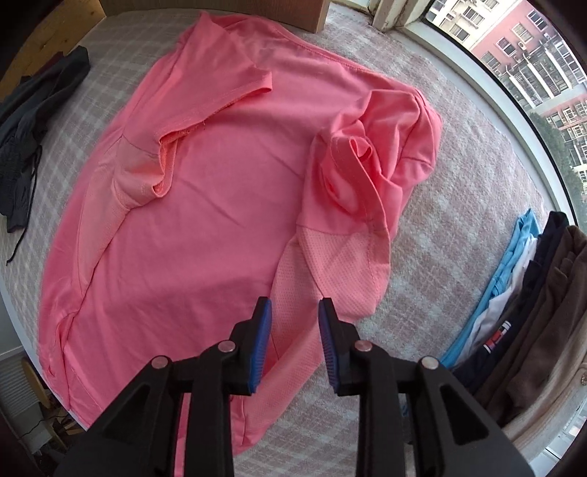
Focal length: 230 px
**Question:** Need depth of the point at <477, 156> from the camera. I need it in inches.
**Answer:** The camera is 6.2 in from the point at <477, 156>.

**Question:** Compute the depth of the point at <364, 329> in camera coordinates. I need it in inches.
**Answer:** The point at <364, 329> sits about 6.1 in away.

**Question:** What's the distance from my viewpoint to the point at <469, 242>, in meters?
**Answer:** Somewhere near 0.157 m.

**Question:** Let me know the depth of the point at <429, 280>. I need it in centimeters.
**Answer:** Roughly 15.6 cm.

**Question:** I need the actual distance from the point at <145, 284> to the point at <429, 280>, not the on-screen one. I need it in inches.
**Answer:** Around 8.6 in, point to point.

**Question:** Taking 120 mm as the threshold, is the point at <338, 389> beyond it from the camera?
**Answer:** no

